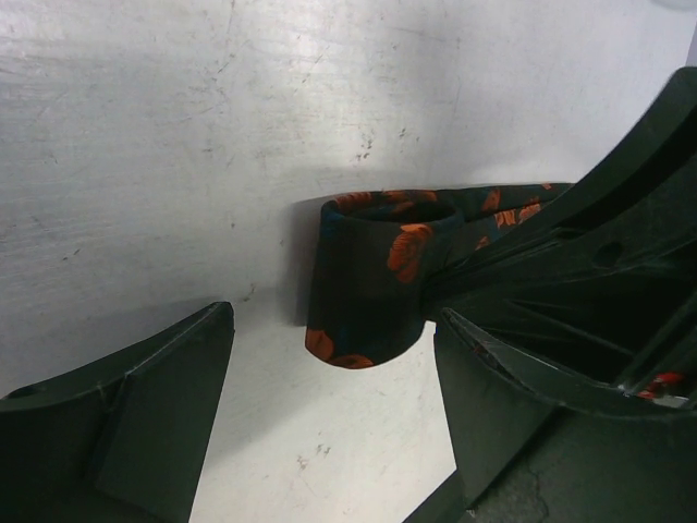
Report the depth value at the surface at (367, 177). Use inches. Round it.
7 inches.

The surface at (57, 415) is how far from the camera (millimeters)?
61 millimeters.

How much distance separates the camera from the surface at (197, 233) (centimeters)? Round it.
14 centimeters.

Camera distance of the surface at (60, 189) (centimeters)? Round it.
11 centimeters.

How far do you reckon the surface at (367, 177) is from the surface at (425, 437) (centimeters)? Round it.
20 centimeters.

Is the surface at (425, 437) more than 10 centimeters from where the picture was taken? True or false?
True.

